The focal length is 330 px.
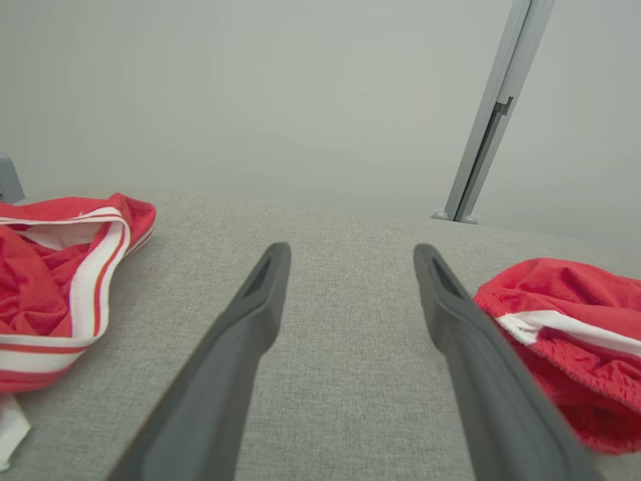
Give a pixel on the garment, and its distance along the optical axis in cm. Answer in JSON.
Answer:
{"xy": [616, 347], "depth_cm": 16.4}

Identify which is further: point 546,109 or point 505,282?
point 546,109

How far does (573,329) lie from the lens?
0.570 feet

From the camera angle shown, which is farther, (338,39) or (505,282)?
(338,39)

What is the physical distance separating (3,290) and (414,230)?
35.0 centimetres

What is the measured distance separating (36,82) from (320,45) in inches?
21.93

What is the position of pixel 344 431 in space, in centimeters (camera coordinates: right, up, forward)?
(1.3, -10.4, 18.1)

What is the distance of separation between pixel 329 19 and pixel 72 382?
0.599 metres

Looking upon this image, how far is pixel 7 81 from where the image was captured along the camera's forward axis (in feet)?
2.205

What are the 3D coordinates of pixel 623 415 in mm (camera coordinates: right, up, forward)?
(159, -94, 152)

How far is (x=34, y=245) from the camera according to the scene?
23.7 centimetres

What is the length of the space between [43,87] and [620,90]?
111.6 centimetres

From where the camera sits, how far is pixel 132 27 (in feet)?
1.955

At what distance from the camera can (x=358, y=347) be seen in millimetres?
226

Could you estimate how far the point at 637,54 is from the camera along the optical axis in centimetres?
50.4

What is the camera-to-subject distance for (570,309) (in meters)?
0.188

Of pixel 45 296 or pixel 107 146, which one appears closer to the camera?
pixel 45 296

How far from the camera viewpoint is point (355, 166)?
683 millimetres
